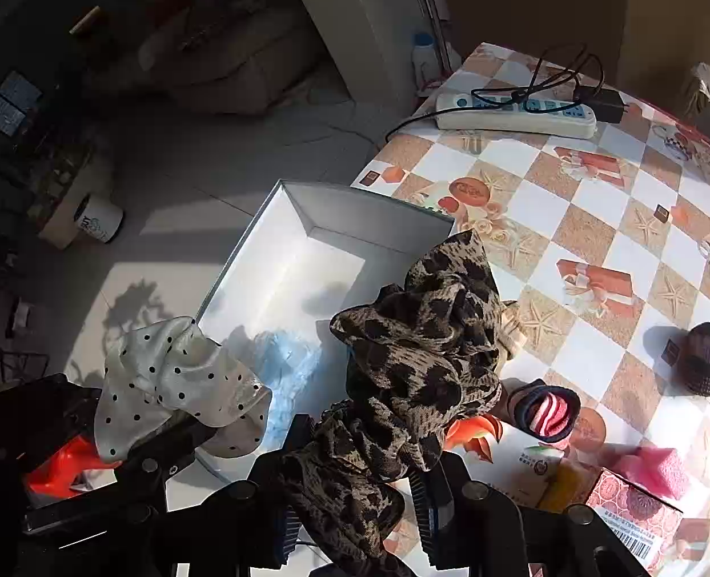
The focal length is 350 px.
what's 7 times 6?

7 times 6 is 42.

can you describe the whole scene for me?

a black gripper is holding a bunched leopard-print fabric over a table with a checked, seashell-patterned cover. there's an open white box beside it with something light blue inside, plus a polka-dot cloth on the left and a few small colourful items on the right. a power strip with a black cable sits at the far end of the table, and the floor behind is in shadow.

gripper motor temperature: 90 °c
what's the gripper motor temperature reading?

90 °c

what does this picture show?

a robot gripper holding a leopard-print piece of fabric next to an open white box on a checked tablecloth.

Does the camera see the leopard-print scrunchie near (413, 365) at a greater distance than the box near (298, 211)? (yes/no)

No

